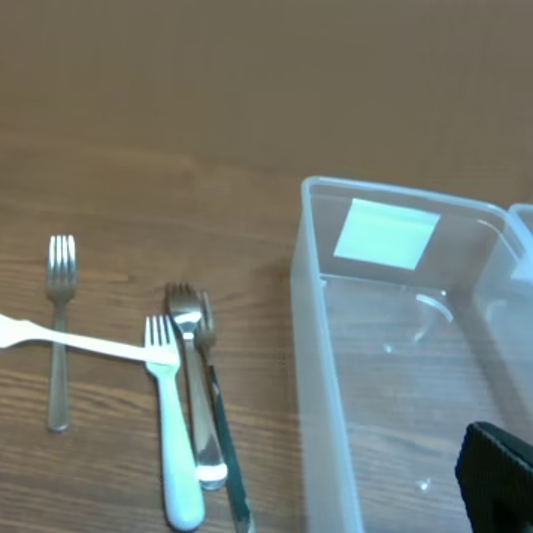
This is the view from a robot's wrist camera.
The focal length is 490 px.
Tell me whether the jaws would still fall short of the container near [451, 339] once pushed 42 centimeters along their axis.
No.
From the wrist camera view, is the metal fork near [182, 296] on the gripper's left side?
Yes.
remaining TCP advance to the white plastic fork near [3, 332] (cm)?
23.2 centimeters.
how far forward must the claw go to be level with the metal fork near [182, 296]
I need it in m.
0.291 meters.
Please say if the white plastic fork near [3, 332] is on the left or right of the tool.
Left.
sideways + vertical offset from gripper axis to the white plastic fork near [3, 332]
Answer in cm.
16.6 centimeters left and 13.1 centimeters down.
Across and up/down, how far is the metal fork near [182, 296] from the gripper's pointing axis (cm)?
3.6 centimeters left and 13.4 centimeters down.
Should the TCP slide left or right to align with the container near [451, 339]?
Right.
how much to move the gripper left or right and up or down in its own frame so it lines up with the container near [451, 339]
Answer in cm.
20.3 centimeters right and 17.8 centimeters down.
